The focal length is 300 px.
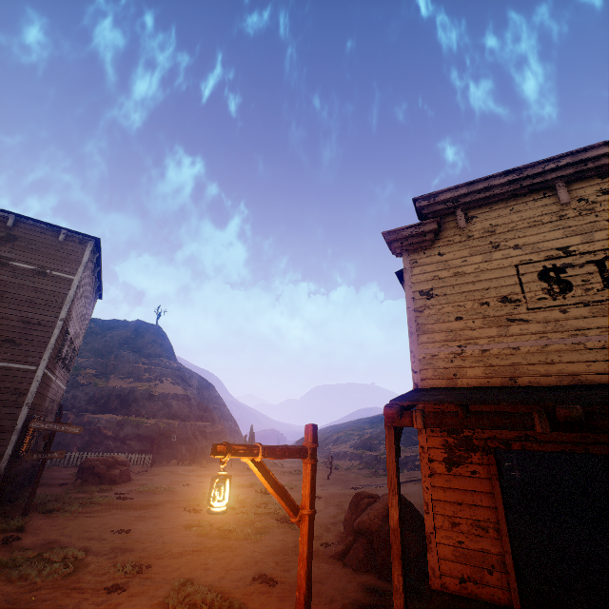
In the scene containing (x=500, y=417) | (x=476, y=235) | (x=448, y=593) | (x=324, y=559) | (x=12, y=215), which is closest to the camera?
(x=500, y=417)

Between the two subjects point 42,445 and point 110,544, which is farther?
point 42,445

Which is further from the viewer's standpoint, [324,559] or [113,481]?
[113,481]

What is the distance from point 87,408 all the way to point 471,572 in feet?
118

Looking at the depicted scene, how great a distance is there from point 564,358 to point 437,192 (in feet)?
14.6

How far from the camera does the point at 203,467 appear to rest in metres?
27.5

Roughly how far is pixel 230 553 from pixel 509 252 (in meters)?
10.8

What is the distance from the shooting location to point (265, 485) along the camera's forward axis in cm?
412

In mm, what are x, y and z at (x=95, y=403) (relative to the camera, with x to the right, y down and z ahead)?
(-21532, 10251, 31391)

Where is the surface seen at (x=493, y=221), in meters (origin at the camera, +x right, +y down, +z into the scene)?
(4.29, -1.89, 6.91)

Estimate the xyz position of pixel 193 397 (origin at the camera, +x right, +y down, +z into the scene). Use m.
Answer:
(-13.98, 11.70, 38.41)

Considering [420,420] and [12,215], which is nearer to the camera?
[420,420]

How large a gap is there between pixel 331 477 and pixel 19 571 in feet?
77.4

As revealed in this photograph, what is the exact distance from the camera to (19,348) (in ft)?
38.5

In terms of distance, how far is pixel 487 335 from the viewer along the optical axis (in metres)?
6.11

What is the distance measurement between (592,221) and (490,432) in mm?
4584

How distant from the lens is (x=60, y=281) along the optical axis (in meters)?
13.1

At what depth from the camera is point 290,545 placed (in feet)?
31.9

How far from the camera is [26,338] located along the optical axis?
12.0m

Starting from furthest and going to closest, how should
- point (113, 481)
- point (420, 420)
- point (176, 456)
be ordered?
point (176, 456)
point (113, 481)
point (420, 420)

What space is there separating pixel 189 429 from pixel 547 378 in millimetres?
32587

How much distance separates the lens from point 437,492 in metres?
5.55

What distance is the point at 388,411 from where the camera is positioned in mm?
4238
